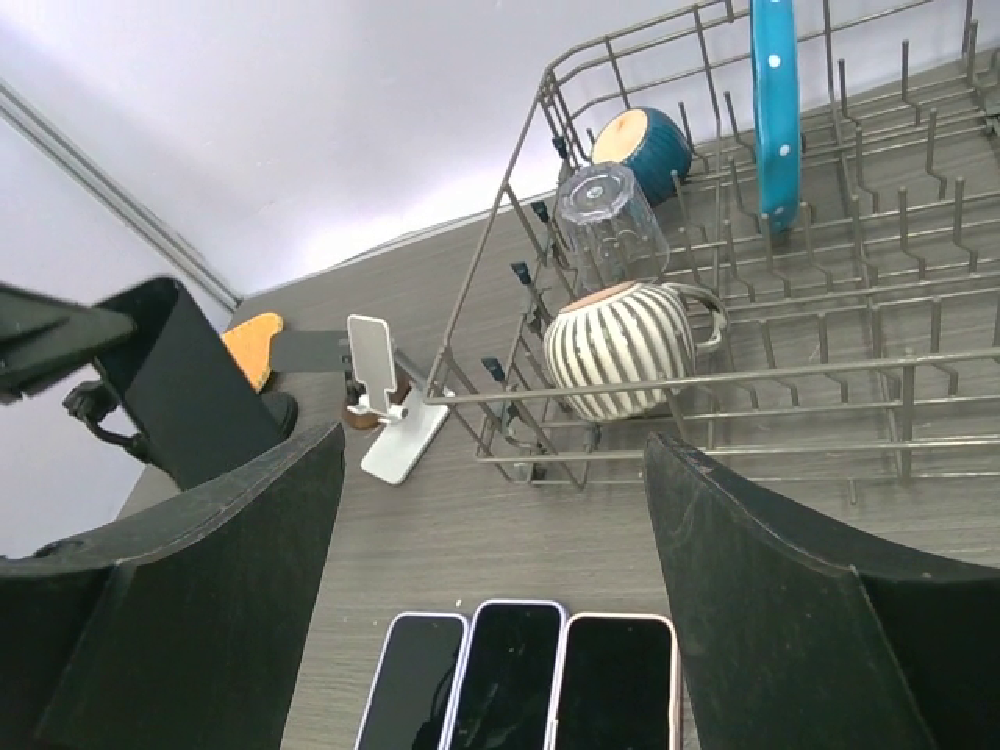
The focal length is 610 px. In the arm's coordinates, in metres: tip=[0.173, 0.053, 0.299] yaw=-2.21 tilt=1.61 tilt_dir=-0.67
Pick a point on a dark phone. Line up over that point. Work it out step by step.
Dark phone: at (505, 694)
Going straight down, the gripper lands at: (755, 718)
Offset right in the picture ≈ -0.150 m
Offset up in the picture ≈ 0.029 m
Picture right, in the arm's axes = (cos(yaw), sin(yaw)) = (cos(-2.21), sin(-2.21)) = (-0.597, -0.803)
Picture up, in the arm's axes = (-sin(yaw), cos(yaw)) = (0.803, -0.597)
Move = offset right × picture right + offset up × picture up = -0.150 × (-0.597, -0.803) + 0.029 × (0.803, -0.597) = (0.113, 0.103) m
Target = tip + move = (0.173, 0.053) + (0.113, 0.103) = (0.286, 0.156) m
Length of the move = √(0.113² + 0.103²) = 0.153 m
Lined up already (within 0.02 m)? 0.153 ≥ 0.02, so no
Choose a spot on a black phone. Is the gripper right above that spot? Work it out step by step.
Black phone: at (408, 710)
Going straight down, the gripper lands at: (755, 718)
Offset right in the picture ≈ -0.227 m
Offset up in the picture ≈ 0.029 m
Picture right, in the arm's axes = (cos(yaw), sin(yaw)) = (cos(-2.21), sin(-2.21)) = (-0.597, -0.803)
Picture up, in the arm's axes = (-sin(yaw), cos(yaw)) = (0.803, -0.597)
Move = offset right × picture right + offset up × picture up = -0.227 × (-0.597, -0.803) + 0.029 × (0.803, -0.597) = (0.159, 0.165) m
Target = tip + move = (0.173, 0.053) + (0.159, 0.165) = (0.332, 0.218) m
Length of the move = √(0.159² + 0.165²) = 0.229 m
Lined up (within 0.02 m)? 0.229 ≥ 0.02, so no
